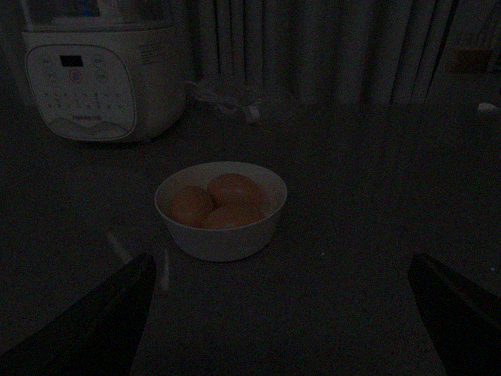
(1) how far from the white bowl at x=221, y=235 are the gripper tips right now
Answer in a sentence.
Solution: The distance from the fingertips to the white bowl at x=221, y=235 is 139 millimetres.
